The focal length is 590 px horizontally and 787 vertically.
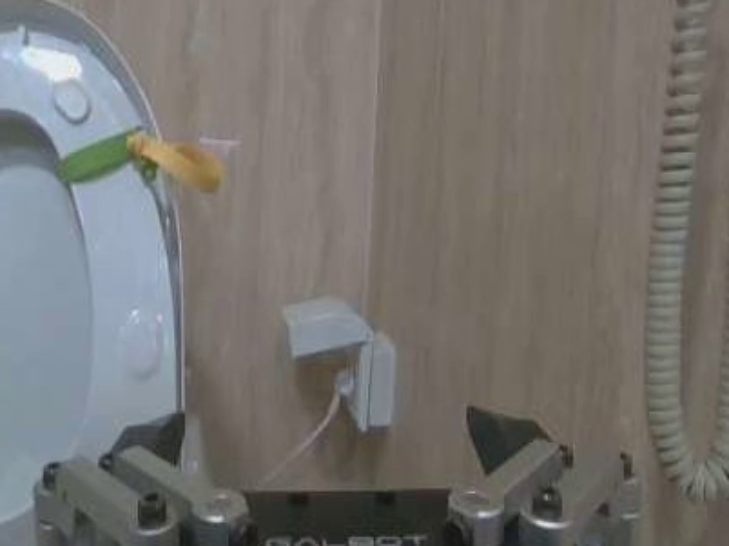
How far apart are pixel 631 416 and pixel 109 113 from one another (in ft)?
1.718

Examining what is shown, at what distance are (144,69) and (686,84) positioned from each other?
0.765 metres

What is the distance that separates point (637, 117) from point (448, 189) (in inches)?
11.85

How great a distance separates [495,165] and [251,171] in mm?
449

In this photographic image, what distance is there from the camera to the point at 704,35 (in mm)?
305

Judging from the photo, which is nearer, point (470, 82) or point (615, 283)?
point (615, 283)

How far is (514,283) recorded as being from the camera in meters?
0.568

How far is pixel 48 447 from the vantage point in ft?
1.926

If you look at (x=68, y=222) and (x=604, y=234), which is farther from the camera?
(x=68, y=222)

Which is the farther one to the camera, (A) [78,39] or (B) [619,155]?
(A) [78,39]

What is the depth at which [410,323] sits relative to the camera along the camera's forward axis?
31.89 inches

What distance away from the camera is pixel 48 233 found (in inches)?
23.52

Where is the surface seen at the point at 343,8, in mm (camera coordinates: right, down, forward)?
(-36, -327, 949)

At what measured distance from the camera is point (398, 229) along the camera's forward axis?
33.98 inches

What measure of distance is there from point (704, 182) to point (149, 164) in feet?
1.577

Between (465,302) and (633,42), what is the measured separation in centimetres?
28.9

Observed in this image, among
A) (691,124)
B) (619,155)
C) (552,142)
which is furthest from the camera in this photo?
(552,142)

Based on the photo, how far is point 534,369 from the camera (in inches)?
21.03

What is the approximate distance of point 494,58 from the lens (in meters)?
0.613

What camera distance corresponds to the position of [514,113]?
22.58 inches

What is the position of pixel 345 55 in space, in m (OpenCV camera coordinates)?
(-0.034, -0.270, 0.956)

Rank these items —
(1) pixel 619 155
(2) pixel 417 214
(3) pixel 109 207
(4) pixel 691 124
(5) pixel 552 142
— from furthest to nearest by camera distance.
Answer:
(2) pixel 417 214 > (3) pixel 109 207 > (5) pixel 552 142 > (1) pixel 619 155 > (4) pixel 691 124

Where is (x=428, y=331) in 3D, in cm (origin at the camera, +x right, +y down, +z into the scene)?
(7.8, 5.3, 75.2)
